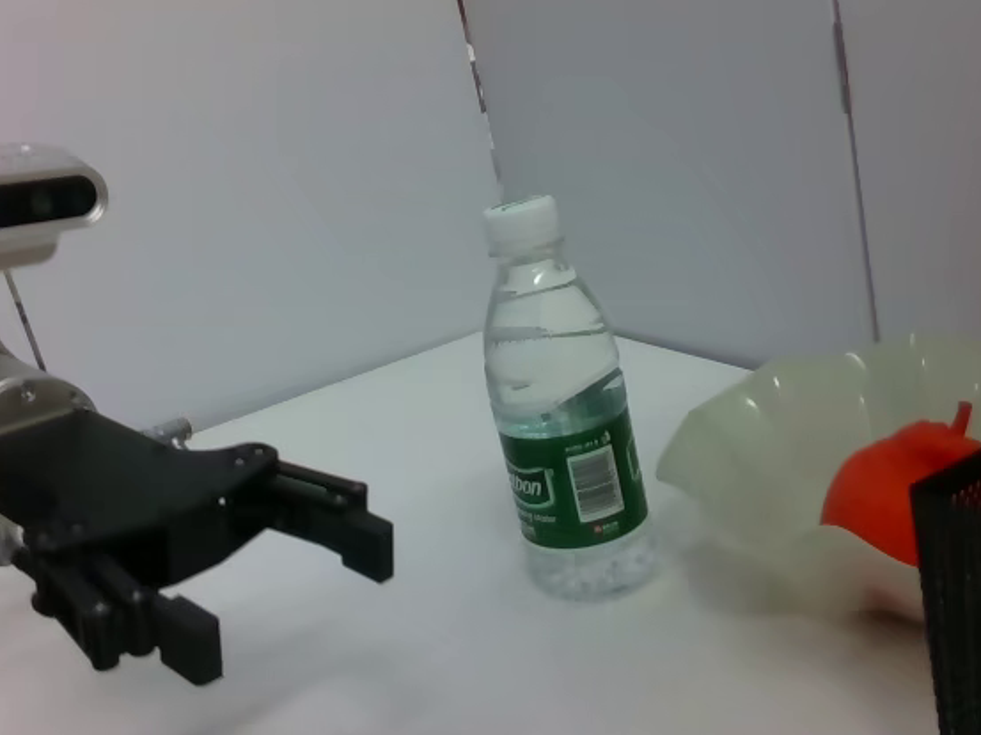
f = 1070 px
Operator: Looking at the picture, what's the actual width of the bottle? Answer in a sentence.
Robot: The bottle measures 5.8 centimetres across.
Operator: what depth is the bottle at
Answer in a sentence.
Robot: The bottle appears at a camera distance of 45.4 centimetres.
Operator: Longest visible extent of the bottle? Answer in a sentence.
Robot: The span of the bottle along its longest direction is 17.7 centimetres.
